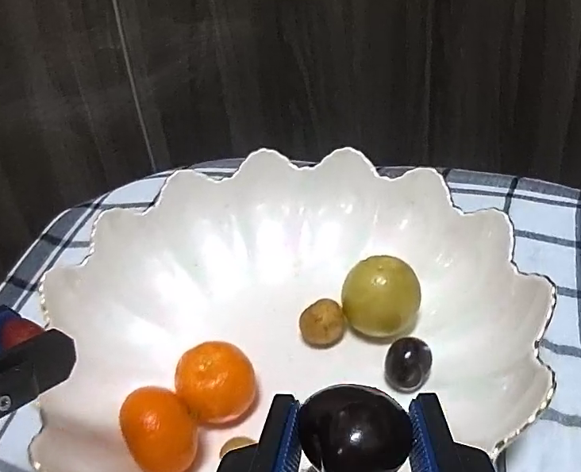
Q: What distance separates the spot at (49, 44) from the camera?
A: approximately 46.3 centimetres
Q: Taking 20 centimetres as the threshold, is the spot at (49, 106) beyond it from the camera? Reply YES or NO.
A: YES
Q: Guess how far the spot at (81, 97) is from the lens.
A: approximately 51.3 centimetres
Q: Distance from camera: which is greater, the spot at (232, 0) or the spot at (102, 349)?
A: the spot at (232, 0)
